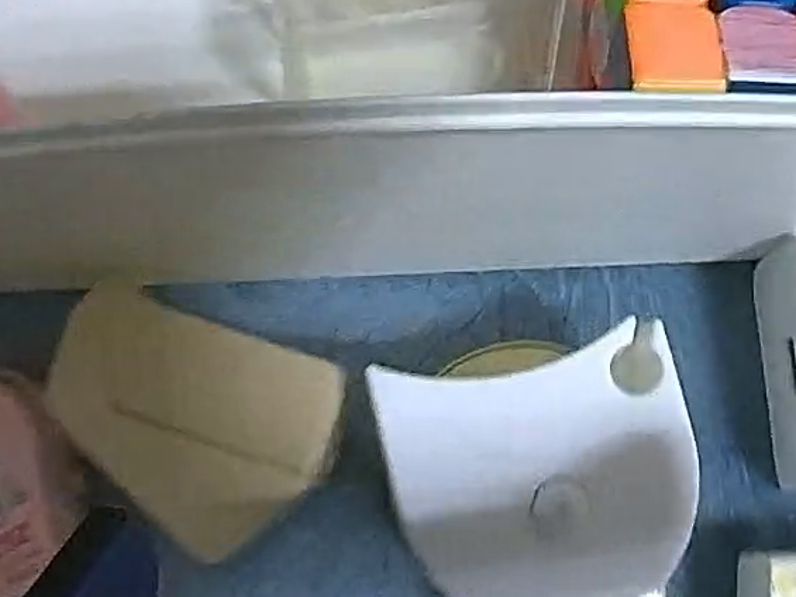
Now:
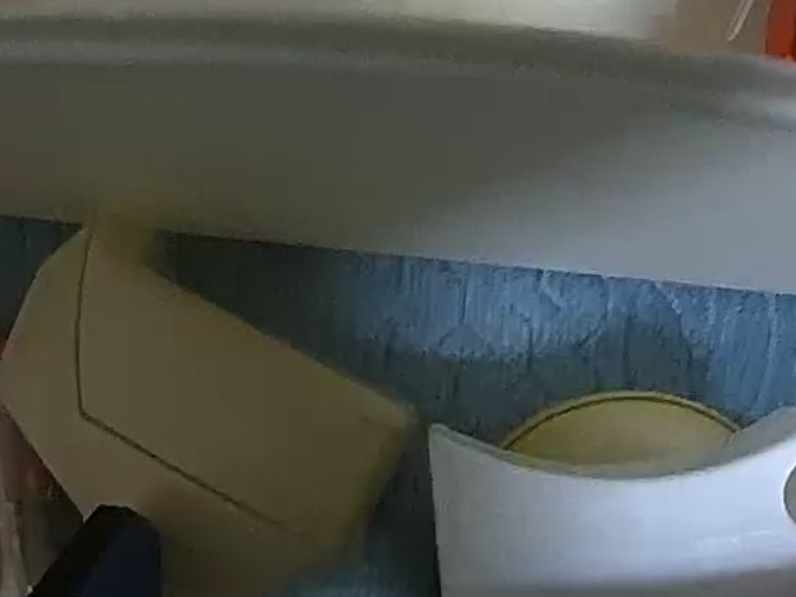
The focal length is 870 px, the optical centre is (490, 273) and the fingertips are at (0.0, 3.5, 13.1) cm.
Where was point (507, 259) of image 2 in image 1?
[405, 269]
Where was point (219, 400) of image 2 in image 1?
[214, 384]
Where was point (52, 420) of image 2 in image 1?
[90, 422]
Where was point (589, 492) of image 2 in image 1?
[474, 389]
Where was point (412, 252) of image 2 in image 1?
[335, 274]
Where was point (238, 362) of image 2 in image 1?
[225, 355]
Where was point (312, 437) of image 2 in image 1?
[285, 397]
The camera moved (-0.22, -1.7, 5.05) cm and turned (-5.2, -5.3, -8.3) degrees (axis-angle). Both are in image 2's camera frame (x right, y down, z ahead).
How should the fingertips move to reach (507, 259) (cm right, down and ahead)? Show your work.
Same point in image 1: (405, 269)
Lens distortion: small
With the camera's turn undone = (405, 269) rotated by (5.2, 5.3, 8.3) degrees = (492, 184)
Shift in y = 184 - 259 = -75 px
Pixels from centre = 184 - 273 = -89 px
Depth = (focal length * move down - pixels from centre * move ahead) / shift = (870 * (-1.7) - (-89) * 5.05) / (-75) = (-1479 - (-449.45)) / (-75) = -1029.55 / (-75) = 13.7 cm
Right of the camera = (x - centre x) * depth / focal length = (507 - 490) * 13.7 / 870 = 0.3 cm
Down from the camera = (y - centre y) * depth / focal length = (259 - 273) * 13.7 / 870 = -0.2 cm
From the fingertips = (right, down, depth) - fingertips = (0.3, -0.2, 13.7) - (0.0, 3.5, 13.1) = (0.3, -3.7, 0.6) cm
If I closed now, would that point be between the fingertips? no
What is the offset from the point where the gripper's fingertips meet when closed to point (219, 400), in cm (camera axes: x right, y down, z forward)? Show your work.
Same point in image 1: (214, 384)
Lens distortion: small
With the camera's turn undone = (214, 384) rotated by (5.2, 5.3, 8.3) degrees = (294, 269)
Shift in y = 269 - 400 = -131 px
Pixels from centre = 269 - 273 = -4 px
Depth = (focal length * move down - pixels from centre * move ahead) / shift = (870 * (-1.7) - (-4) * 5.05) / (-131) = (-1479 - (-20.2)) / (-131) = -1458.8 / (-131) = 11.1 cm
Right of the camera ~ -3.6 cm
Down from the camera ~ 1.7 cm
From the fingertips = (right, down, depth) - fingertips = (-3.6, 1.7, 11.1) - (0.0, 3.5, 13.1) = (-3.6, -1.8, -2.0) cm
If I closed now, would that point be between the fingertips? no
